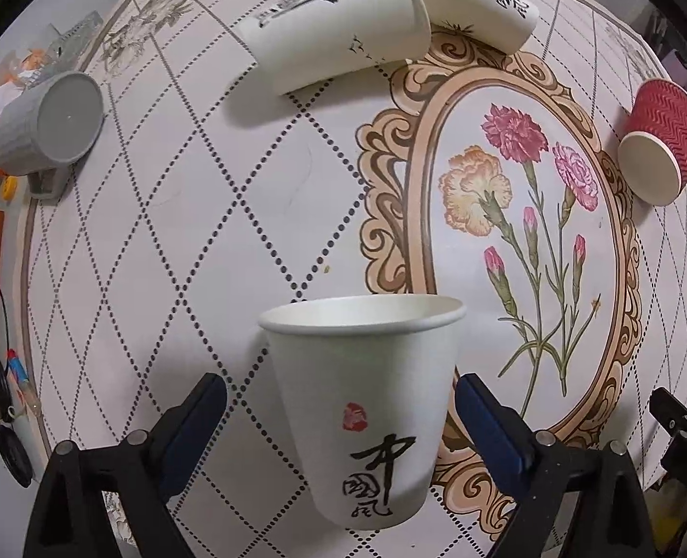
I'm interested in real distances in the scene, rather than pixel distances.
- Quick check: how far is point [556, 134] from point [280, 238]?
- Roughly 7.7 in.
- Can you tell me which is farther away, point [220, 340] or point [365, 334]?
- Point [220, 340].
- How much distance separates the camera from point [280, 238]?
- Roughly 5.7 in.
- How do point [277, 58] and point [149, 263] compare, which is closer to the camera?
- Point [277, 58].
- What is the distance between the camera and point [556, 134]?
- Roughly 5.8 in.
